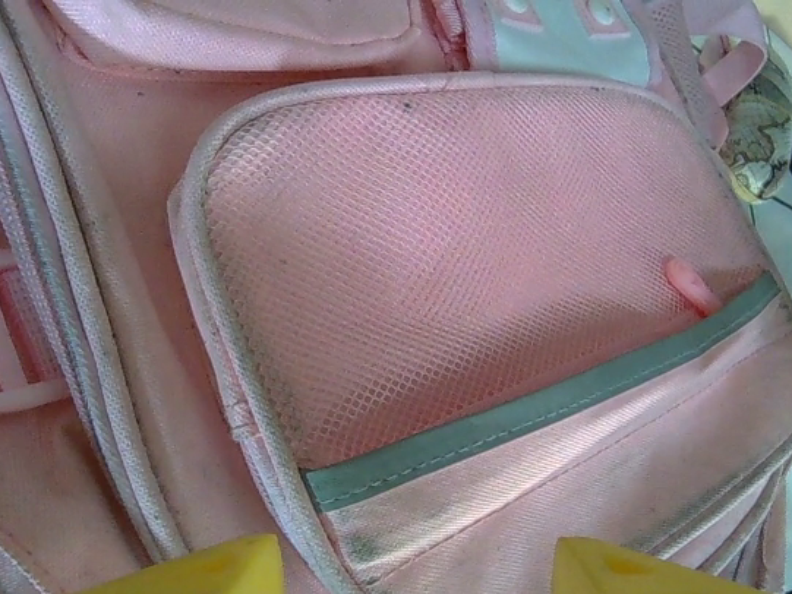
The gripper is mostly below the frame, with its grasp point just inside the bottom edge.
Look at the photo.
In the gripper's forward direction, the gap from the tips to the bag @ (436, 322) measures 6.9 centimetres.
